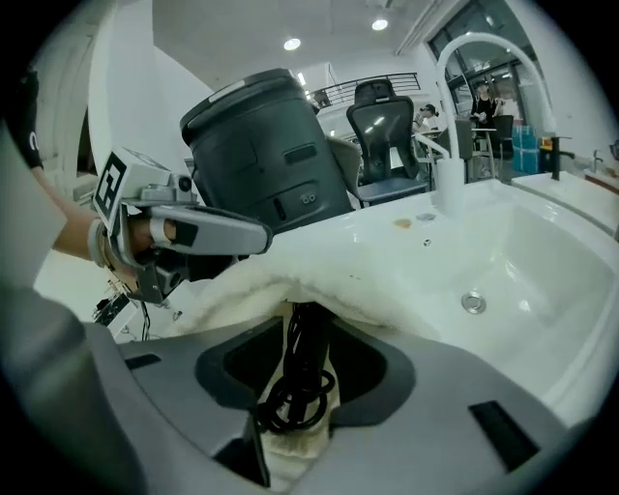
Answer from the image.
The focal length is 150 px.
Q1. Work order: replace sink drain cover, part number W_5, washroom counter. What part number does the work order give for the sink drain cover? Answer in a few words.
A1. Part number W_5

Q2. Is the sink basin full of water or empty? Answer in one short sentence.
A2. The sink basin is empty.

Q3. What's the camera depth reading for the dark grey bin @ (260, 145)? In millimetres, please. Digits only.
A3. 435

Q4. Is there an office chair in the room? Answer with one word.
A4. Yes

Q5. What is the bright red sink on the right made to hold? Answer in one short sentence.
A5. The sink on the right is white, not bright red, and it is made to hold water.

